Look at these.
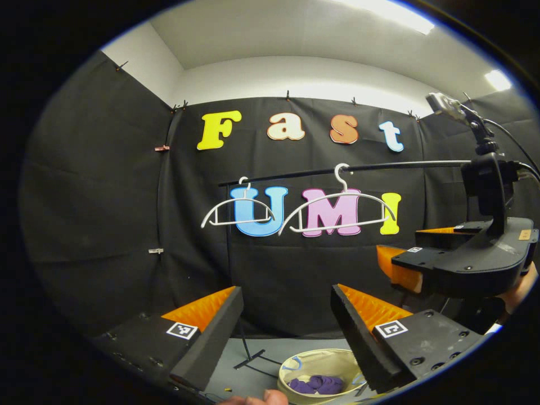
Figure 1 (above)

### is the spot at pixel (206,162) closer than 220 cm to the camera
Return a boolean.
true

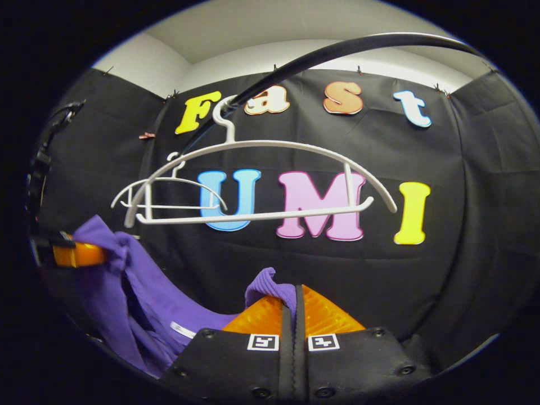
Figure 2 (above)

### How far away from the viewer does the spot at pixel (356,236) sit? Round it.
It's about 61 cm away.

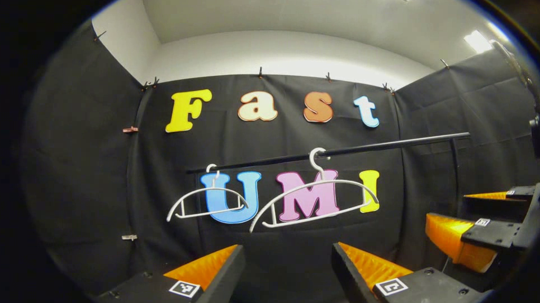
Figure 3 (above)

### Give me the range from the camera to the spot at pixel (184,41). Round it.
It's about 157 cm away.

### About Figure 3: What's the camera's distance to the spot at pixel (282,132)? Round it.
I'd estimate 103 cm.

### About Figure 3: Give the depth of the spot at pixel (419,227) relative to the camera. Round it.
Somewhere near 75 cm.

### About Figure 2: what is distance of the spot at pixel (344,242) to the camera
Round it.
Close to 62 cm.

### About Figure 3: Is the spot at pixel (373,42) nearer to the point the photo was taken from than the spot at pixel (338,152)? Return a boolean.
false

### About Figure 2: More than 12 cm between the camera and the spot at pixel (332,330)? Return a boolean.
false

